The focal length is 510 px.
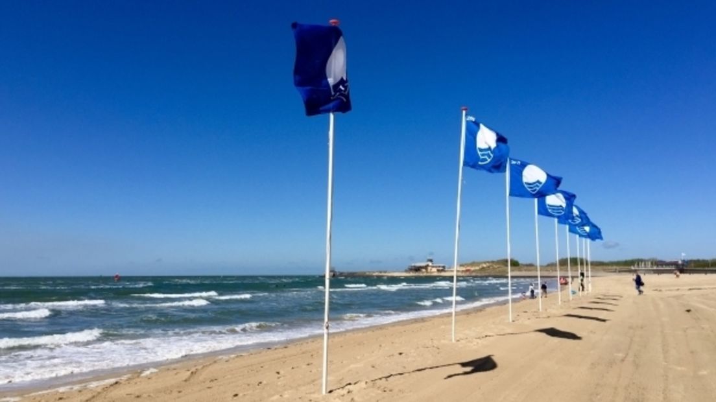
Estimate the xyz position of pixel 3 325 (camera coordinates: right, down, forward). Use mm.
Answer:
(-14747, 5167, 21062)

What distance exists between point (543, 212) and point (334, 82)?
15911 millimetres

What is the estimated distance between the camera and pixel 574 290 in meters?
41.6

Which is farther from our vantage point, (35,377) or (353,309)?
(353,309)

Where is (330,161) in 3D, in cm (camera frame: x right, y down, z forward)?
(-38, -55, 694)

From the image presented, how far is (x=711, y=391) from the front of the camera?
24.4 ft

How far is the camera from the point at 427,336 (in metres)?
14.4

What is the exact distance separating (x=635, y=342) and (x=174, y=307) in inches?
1031

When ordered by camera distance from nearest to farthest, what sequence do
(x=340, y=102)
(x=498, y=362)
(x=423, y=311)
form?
(x=340, y=102), (x=498, y=362), (x=423, y=311)

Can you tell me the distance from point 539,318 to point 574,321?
1613 mm

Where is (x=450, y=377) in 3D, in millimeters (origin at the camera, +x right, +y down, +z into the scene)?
(1516, 2899, 8305)

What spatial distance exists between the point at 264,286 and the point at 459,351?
2505 inches

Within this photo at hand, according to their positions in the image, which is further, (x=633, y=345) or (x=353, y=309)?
(x=353, y=309)

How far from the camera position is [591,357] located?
33.1 ft

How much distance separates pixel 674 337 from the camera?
12836 mm

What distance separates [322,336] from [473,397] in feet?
33.9

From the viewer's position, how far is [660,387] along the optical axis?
25.2ft

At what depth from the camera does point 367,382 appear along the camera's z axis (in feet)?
26.2

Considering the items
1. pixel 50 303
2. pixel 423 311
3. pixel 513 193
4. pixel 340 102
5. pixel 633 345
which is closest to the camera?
pixel 340 102

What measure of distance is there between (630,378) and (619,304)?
18963 mm

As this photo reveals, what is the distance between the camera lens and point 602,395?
23.6 feet

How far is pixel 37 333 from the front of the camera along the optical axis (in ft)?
59.2

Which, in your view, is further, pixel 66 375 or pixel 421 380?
pixel 66 375
